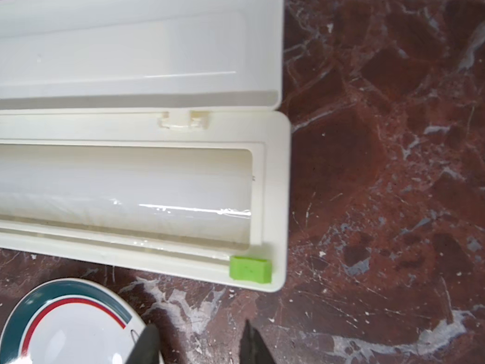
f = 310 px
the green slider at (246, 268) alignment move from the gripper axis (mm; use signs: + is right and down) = (25, 33)
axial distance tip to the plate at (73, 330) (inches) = 5.2
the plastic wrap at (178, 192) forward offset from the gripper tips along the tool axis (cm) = 9.8
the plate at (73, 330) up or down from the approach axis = down
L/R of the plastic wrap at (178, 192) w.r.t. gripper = left
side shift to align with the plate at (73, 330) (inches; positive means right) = -4.6
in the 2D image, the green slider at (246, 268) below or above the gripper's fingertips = above
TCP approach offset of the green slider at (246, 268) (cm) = 6.2
